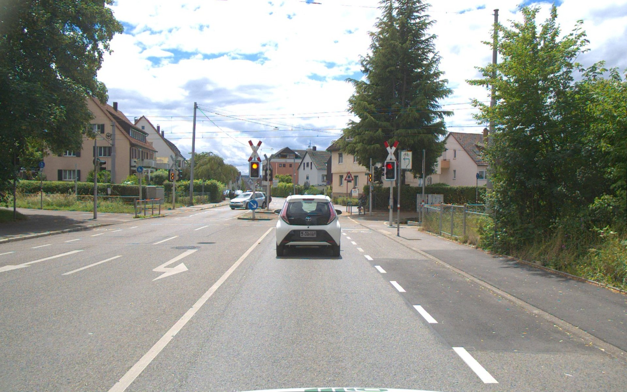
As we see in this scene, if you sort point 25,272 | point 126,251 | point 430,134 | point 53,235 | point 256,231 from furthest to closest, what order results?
point 430,134 → point 256,231 → point 53,235 → point 126,251 → point 25,272

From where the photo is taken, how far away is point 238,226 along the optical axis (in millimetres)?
24560

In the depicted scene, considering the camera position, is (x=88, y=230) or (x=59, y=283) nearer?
(x=59, y=283)

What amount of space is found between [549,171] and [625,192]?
372cm

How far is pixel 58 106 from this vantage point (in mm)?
22089

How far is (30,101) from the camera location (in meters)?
19.7

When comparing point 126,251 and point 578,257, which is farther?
point 126,251

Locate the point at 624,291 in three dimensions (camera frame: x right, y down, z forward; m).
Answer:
(4.65, 1.43, 8.01)

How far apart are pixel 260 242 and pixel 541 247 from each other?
8055 mm

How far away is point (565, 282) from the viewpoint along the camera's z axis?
29.5 feet

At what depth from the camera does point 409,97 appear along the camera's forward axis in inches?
1612

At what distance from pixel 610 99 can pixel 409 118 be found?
92.8ft

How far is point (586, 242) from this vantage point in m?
10.9

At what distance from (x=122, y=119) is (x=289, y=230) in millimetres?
72053

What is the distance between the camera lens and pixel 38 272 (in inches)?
399

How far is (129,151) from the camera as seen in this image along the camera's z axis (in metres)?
67.0

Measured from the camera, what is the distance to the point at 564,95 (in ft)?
40.4

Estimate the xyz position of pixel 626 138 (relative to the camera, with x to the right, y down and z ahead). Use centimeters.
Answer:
(590, -99, 1011)

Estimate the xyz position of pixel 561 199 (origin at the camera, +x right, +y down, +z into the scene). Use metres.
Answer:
(6.08, 0.15, 13.20)

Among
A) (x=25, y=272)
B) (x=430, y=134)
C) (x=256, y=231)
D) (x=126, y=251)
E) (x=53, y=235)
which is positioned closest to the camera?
(x=25, y=272)

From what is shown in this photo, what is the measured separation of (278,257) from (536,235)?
614cm

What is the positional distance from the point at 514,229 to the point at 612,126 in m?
3.70

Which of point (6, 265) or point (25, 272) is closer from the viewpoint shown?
point (25, 272)
